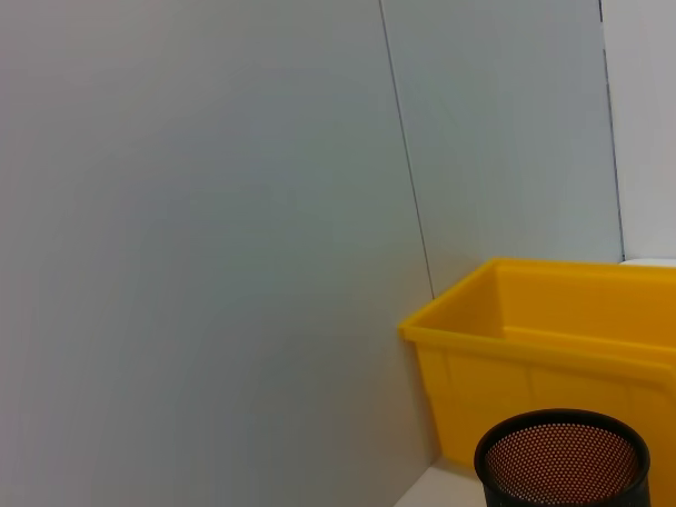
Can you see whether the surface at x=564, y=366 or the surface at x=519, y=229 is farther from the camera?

the surface at x=519, y=229

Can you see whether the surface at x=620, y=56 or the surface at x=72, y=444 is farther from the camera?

the surface at x=620, y=56

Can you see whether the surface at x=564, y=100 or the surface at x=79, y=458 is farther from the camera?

the surface at x=564, y=100

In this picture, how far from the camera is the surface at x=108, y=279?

31.0 cm

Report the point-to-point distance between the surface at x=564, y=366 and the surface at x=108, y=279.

26.4 cm

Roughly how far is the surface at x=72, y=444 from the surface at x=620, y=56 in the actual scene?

68.6 cm

